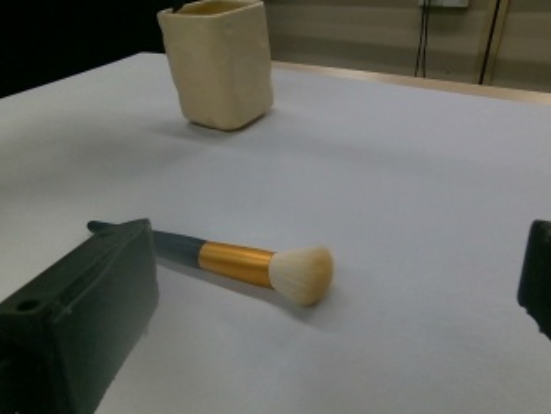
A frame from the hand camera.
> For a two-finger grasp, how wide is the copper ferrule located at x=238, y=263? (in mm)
About 17 mm across.
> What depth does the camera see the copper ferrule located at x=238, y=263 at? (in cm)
Looks like 20 cm.
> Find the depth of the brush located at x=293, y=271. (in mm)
Somewhere near 185 mm.
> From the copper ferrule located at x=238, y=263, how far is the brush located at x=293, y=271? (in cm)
Roughly 4 cm in a straight line.
